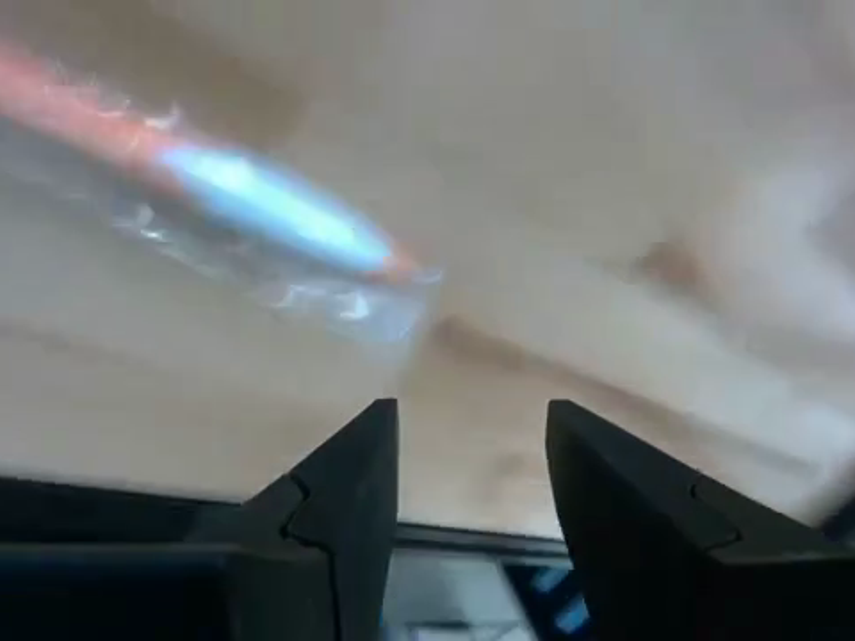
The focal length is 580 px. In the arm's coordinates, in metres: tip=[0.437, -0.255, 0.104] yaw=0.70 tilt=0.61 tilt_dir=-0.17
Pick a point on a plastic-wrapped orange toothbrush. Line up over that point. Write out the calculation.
Plastic-wrapped orange toothbrush: at (255, 210)
Where the gripper would land: (331, 201)
Offset right in the image ≈ -0.021 m
Offset up in the image ≈ 0.002 m
Image right, in the arm's axes = (cos(yaw), sin(yaw)) = (cos(0.70), sin(0.70)) = (0.765, 0.644)
Image up, in the arm's axes = (-sin(yaw), cos(yaw)) = (-0.644, 0.765)
Move = offset right × image right + offset up × image up = -0.021 × (0.765, 0.644) + 0.002 × (-0.644, 0.765) = (-0.017, -0.012) m
Goal = tip + move = (0.437, -0.255) + (-0.017, -0.012) = (0.420, -0.267) m
Distance to move = √((-0.017)² + (-0.012)²) = 0.021 m
Already lined up (within 0.02 m)? 0.021 ≥ 0.02, so no
